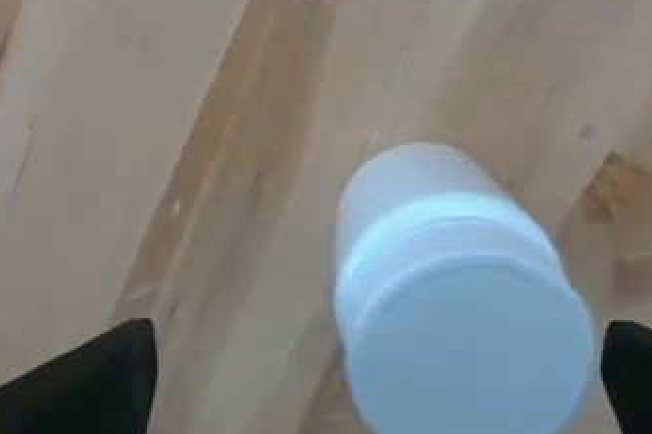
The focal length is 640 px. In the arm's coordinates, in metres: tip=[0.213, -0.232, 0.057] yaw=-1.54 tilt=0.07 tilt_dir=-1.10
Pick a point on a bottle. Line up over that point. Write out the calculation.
Bottle: pixel (456, 303)
Spot straight below the gripper: (384, 348)
Offset right in the picture: about 0.009 m
Offset up in the picture: about 0.013 m
Picture right, in the arm's axes = (cos(yaw), sin(yaw)) = (cos(-1.54), sin(-1.54)) = (0.031, -1.000)
Picture up, in the arm's axes = (-sin(yaw), cos(yaw)) = (1.000, 0.031)
Move = offset right * picture right + offset up * picture up = 0.009 * (0.031, -1.000) + 0.013 * (1.000, 0.031) = (0.013, -0.009) m
Goal = tip + move = (0.213, -0.232) + (0.013, -0.009) = (0.226, -0.241) m
Distance to move = sqrt(0.013^2 + (-0.009)^2) = 0.016 m
Lined up before the move (within 0.02 m)? 0.016 < 0.02, so yes
